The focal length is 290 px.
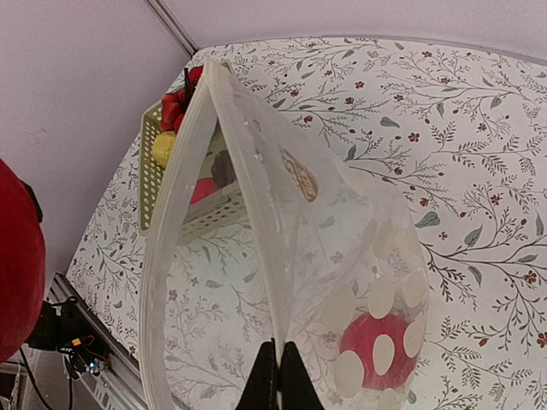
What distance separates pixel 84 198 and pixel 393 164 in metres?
0.682

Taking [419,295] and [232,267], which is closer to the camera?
[419,295]

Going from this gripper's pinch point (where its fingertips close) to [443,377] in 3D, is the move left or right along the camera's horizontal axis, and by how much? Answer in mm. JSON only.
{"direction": "right", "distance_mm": 179}

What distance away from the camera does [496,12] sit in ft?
1.053

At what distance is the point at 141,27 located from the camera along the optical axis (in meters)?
0.623

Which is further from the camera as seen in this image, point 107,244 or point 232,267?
point 107,244

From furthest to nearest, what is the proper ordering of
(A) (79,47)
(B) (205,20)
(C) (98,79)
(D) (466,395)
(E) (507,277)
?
(B) (205,20)
(C) (98,79)
(A) (79,47)
(E) (507,277)
(D) (466,395)

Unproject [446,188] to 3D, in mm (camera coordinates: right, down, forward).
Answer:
(216, -19, 324)

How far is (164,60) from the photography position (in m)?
0.719

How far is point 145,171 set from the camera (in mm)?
454

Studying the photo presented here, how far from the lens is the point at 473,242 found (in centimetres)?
28.4

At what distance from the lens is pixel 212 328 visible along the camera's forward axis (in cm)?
35.1

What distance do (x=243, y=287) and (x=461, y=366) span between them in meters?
0.283

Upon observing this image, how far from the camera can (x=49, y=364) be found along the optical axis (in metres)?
0.464

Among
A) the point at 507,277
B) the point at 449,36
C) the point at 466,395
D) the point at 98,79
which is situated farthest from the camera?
the point at 98,79

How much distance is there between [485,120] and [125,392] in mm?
705

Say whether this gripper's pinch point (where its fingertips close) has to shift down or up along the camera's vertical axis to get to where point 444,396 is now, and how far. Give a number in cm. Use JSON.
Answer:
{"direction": "down", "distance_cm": 15.4}

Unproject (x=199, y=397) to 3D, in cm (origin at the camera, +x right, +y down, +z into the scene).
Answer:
(-10.2, 26.1, 32.3)

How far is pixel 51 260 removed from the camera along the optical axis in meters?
0.565

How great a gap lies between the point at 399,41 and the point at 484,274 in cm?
43.4

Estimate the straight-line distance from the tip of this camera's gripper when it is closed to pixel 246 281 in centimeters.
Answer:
28.3

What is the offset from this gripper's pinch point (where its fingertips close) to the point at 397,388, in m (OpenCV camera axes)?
(0.125, 0.140, 0.149)

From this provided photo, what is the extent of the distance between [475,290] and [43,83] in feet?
2.748

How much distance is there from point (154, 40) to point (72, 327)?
72.8 cm

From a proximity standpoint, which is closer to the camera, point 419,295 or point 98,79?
point 419,295

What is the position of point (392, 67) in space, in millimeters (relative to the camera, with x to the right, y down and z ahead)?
(203, -234, 438)

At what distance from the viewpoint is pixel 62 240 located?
1.920 ft
